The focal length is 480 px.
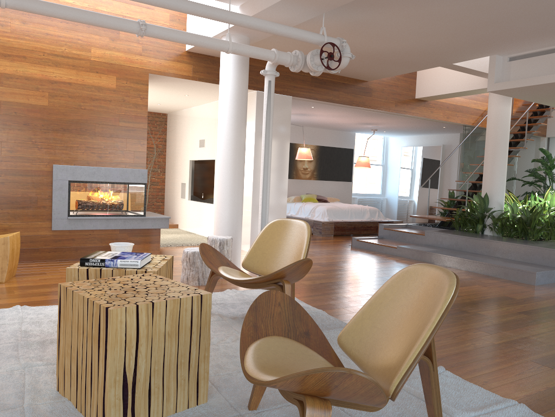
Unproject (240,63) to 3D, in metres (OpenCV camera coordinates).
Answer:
(-0.41, -1.61, 5.34)

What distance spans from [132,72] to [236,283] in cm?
348

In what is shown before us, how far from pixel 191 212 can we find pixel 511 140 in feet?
20.3

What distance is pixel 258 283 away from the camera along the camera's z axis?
11.1 feet

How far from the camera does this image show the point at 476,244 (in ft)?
22.0

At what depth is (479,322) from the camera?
3809mm

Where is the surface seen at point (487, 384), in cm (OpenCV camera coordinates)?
(114, 95, 260)

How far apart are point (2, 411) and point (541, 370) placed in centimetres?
285

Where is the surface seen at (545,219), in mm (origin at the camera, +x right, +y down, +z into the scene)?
(3899, 162, 6993)

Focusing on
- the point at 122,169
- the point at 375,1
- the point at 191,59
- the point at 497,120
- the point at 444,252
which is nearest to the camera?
the point at 375,1

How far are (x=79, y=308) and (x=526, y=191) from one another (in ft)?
35.3

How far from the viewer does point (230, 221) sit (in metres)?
5.43

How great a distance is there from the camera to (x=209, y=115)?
8025 mm

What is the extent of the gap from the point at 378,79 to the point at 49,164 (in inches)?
195

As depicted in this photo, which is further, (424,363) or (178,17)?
(178,17)

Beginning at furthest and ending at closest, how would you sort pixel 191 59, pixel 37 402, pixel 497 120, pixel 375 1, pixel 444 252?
pixel 497 120
pixel 444 252
pixel 191 59
pixel 375 1
pixel 37 402

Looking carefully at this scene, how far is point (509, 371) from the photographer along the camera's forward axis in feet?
9.19

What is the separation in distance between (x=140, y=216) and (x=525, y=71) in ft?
16.3

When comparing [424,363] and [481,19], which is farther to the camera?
[481,19]

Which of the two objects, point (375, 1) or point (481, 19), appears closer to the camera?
point (375, 1)

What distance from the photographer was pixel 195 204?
8.50m

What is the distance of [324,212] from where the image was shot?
380 inches

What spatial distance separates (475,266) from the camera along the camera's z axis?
6039mm
